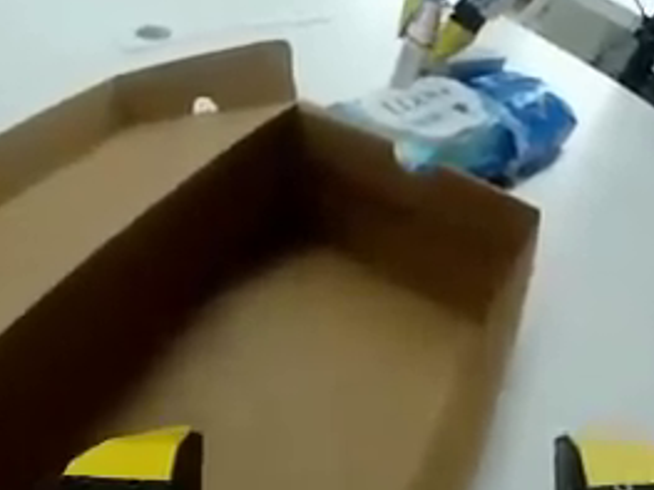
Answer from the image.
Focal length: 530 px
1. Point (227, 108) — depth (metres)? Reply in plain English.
It's 0.319 metres away.
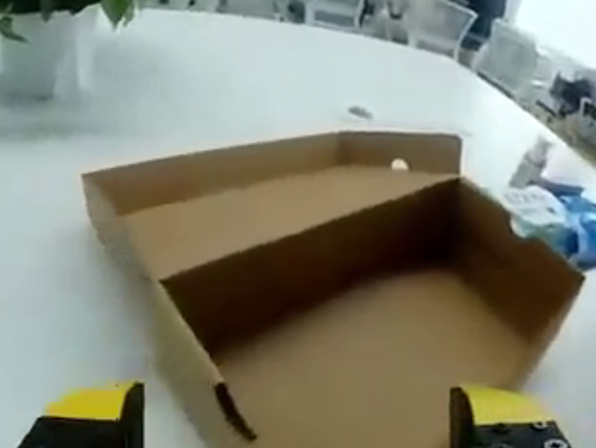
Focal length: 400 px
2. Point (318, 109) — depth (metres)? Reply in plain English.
It's 0.607 metres away.
